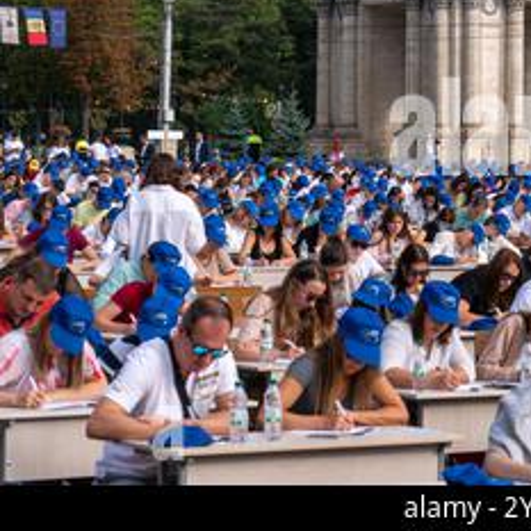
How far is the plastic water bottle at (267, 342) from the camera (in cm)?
1668.8
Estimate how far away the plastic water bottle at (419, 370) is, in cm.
1540.6
